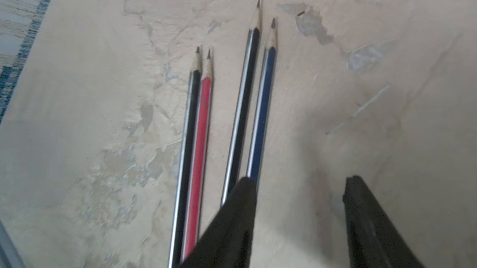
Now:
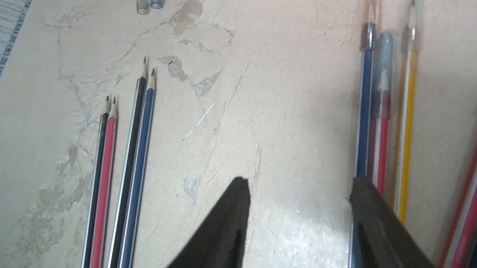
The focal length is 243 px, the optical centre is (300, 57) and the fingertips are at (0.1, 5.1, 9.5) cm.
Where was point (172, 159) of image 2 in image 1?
[308, 158]
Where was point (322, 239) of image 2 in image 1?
out of view
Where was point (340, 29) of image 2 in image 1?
out of view
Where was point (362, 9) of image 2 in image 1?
out of view
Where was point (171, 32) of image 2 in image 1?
out of view
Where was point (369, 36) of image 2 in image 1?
out of view
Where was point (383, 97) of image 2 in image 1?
out of view
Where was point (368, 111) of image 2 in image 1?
out of view
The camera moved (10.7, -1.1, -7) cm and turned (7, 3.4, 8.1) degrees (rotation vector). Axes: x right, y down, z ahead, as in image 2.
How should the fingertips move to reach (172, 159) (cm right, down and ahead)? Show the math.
Same point in image 1: (308, 158)
Lens distortion: small
Corrected for the turn = (308, 158) rotated by (-7, -3.4, -8.1) degrees = (311, 193)
Parallax in x = 311 − 172 = 139 px
Pixels from centre = 311 − 300 = 11 px
Depth = (focal length × move right − pixels from centre × move ahead) ÷ parallax = (243 × 10.7 − 11 × (-7)) ÷ 139 = (2600.1 − (-77)) ÷ 139 = 2677.1 ÷ 139 = 19.3 cm
Right of the camera ≈ -10.1 cm
Down from the camera ≈ 7.6 cm
Offset = (right, down, depth) − fingertips = (-10.1, 7.6, 19.3) − (0.1, 5.1, 9.5) = (-10.2, 2.5, 9.8) cm
Between the fingers? no
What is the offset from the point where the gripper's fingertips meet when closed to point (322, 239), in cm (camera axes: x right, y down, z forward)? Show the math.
Same point in image 1: out of view, so can't triangulate
Depth by eye ≈ 14.0 cm
Right of the camera ≈ 1.3 cm
Down from the camera ≈ 9.8 cm
Offset = (right, down, depth) − fingertips = (1.3, 9.8, 14.0) − (0.1, 5.1, 9.5) = (1.2, 4.7, 4.5) cm
Between the fingers? no
